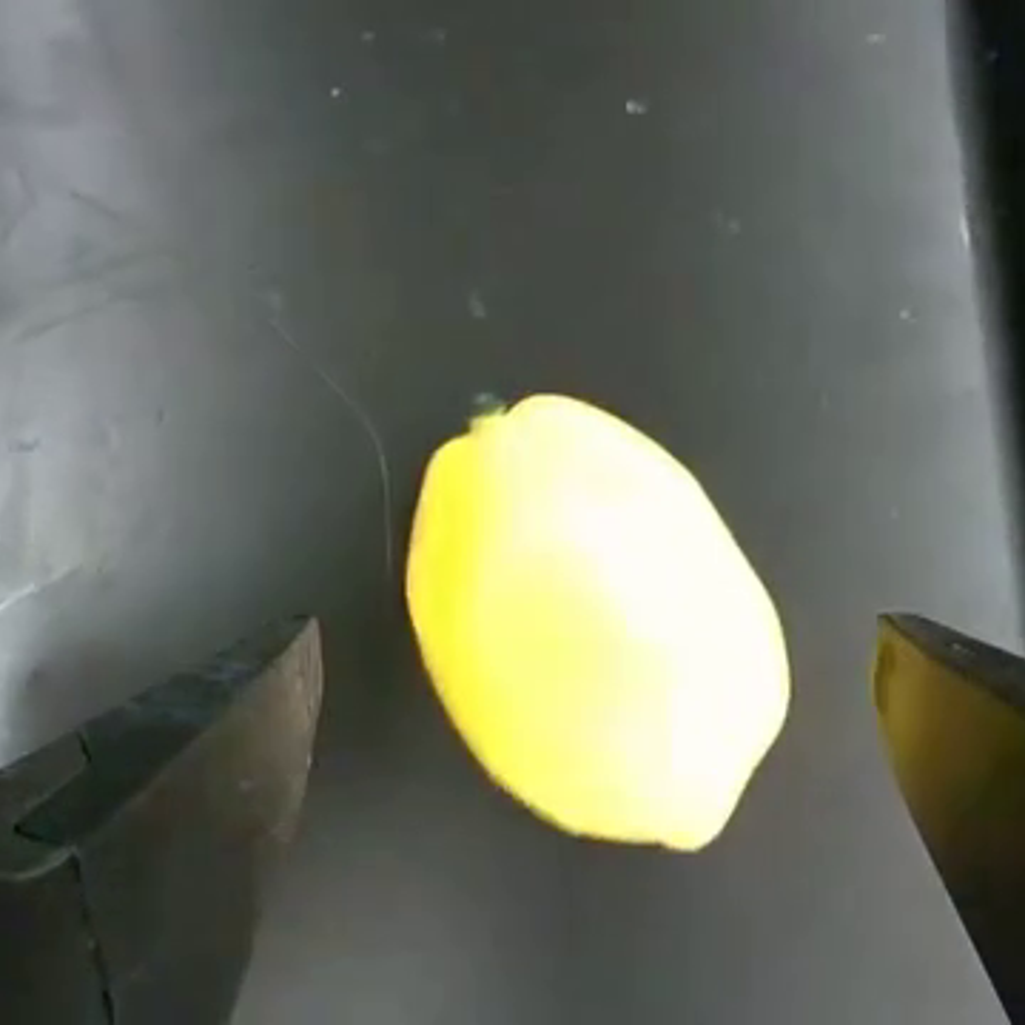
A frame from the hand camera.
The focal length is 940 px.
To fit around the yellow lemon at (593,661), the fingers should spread 50mm.
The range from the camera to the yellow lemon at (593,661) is 126mm.
